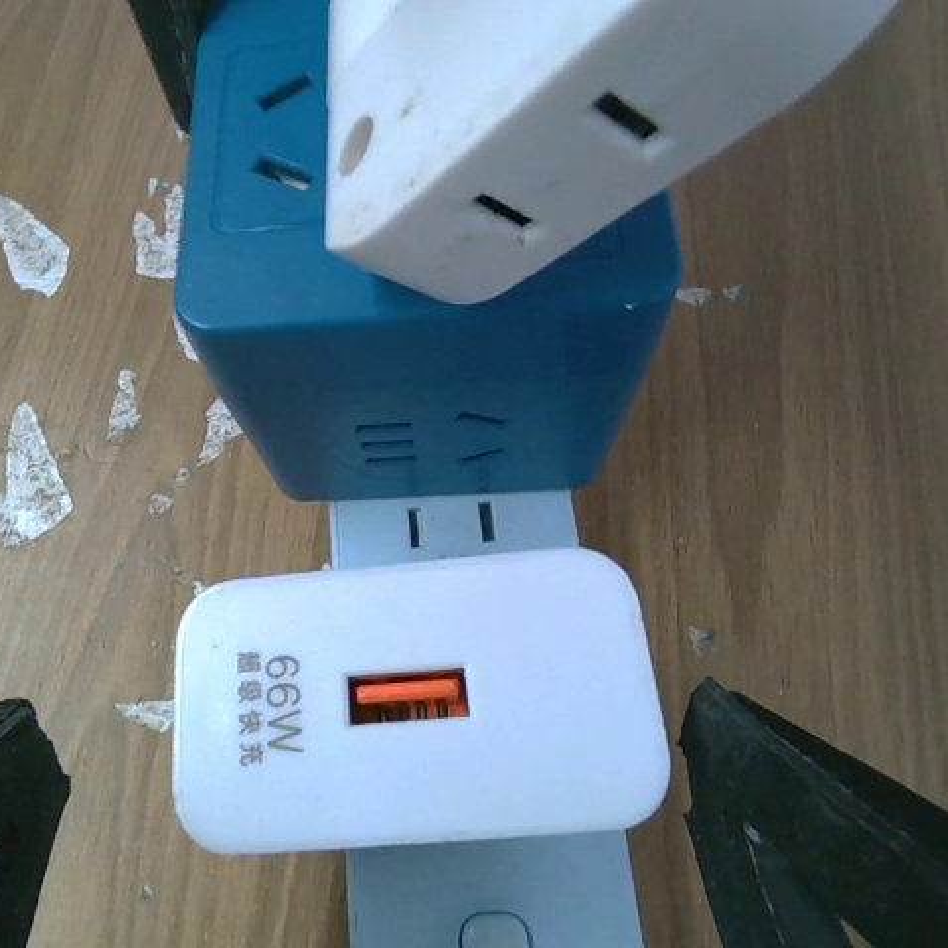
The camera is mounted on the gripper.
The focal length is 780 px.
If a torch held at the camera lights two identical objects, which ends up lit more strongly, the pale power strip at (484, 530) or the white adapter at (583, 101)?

The white adapter.

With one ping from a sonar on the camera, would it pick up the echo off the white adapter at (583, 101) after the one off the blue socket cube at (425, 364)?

No.

